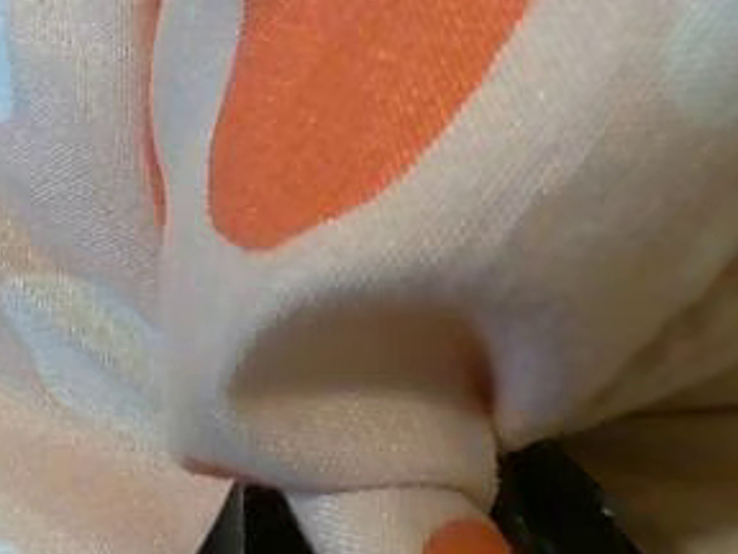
[request] Between the spot at pixel x=736, y=483 and the spot at pixel x=319, y=337, which is further from where the shot was taken?
[reply] The spot at pixel x=736, y=483
[request] What is the distance between the spot at pixel x=319, y=337 and the spot at pixel x=96, y=321, measured point to point?
[reply] About 4.6 centimeters
[request] Measure the spot at pixel x=721, y=491 to the spot at pixel x=459, y=506, straight line.
[reply] About 3.9 centimeters
[request] I'd like to know which is nearer the camera: the spot at pixel x=721, y=491 or the spot at pixel x=485, y=239.
[reply] The spot at pixel x=485, y=239
[request] Estimate the distance between the camera and the spot at pixel x=459, y=506.
[reply] About 6.9 centimeters
